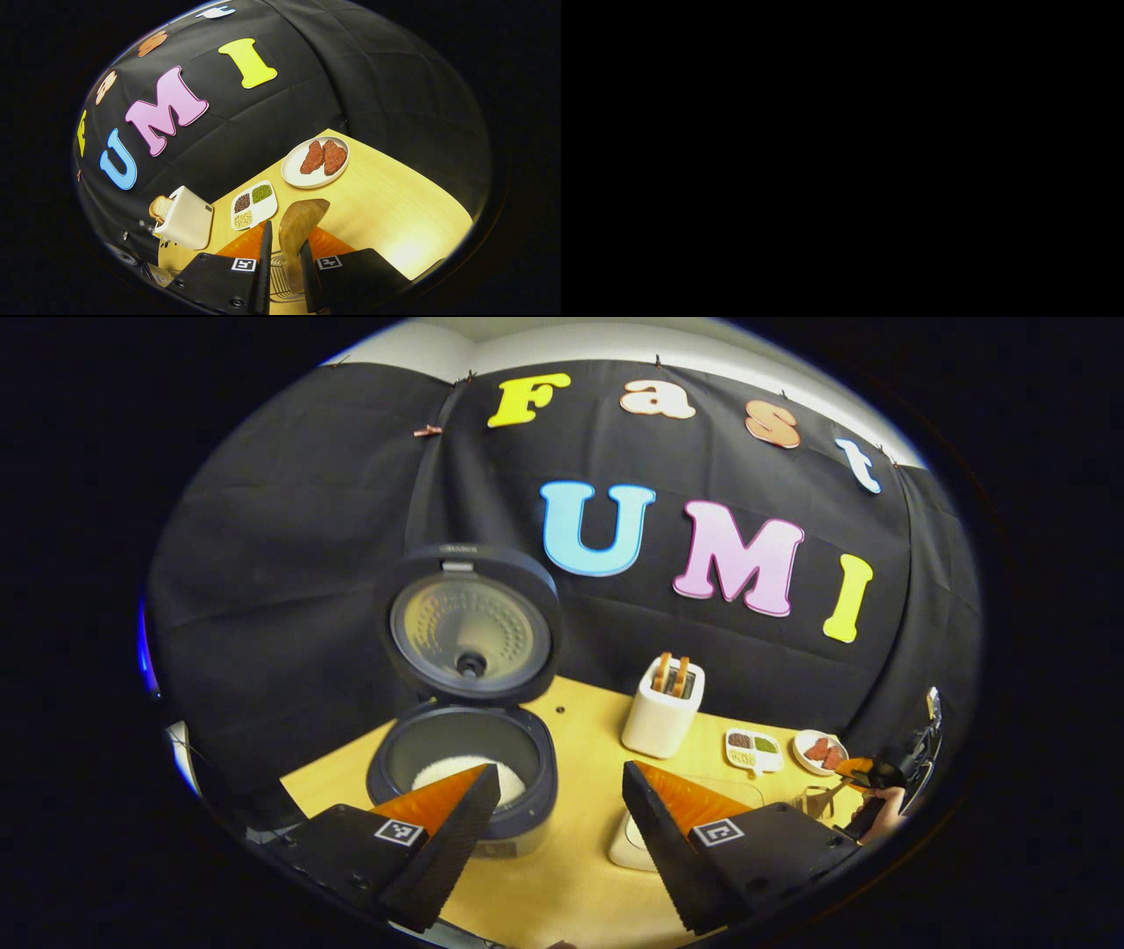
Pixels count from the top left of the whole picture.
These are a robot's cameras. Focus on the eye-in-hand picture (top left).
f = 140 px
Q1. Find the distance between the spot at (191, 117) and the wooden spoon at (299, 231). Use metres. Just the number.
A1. 0.576

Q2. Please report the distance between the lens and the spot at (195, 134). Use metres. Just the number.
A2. 0.483

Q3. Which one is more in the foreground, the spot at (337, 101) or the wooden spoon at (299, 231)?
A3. wooden spoon at (299, 231)

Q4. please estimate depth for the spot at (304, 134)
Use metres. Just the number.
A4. 0.677

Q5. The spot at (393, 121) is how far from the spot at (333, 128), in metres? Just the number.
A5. 0.363

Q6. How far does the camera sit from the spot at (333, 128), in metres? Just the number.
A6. 0.736

